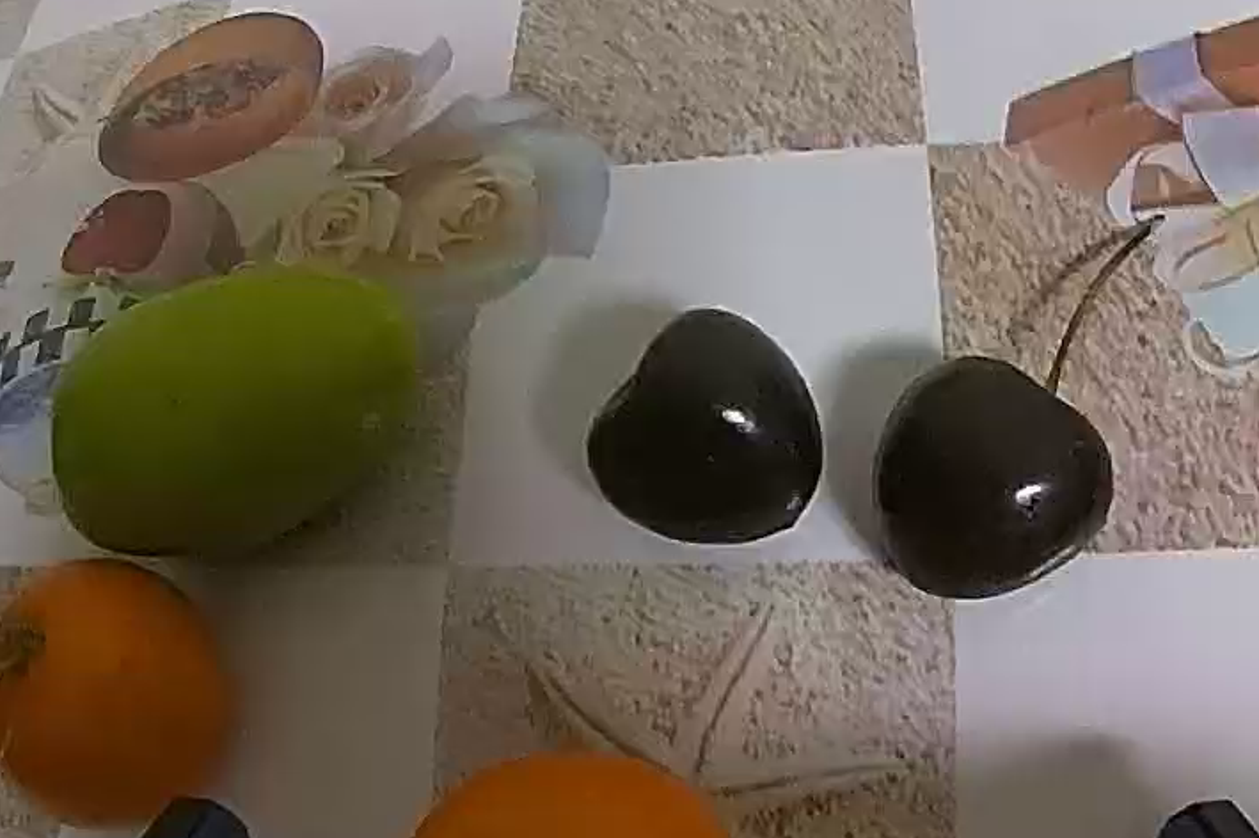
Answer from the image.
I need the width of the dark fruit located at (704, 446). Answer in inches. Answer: Around 1.0 in, I'd say.
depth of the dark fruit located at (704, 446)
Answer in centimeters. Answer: The depth is 12.1 cm.
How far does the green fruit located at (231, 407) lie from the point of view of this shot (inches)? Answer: Somewhere near 4.9 in.
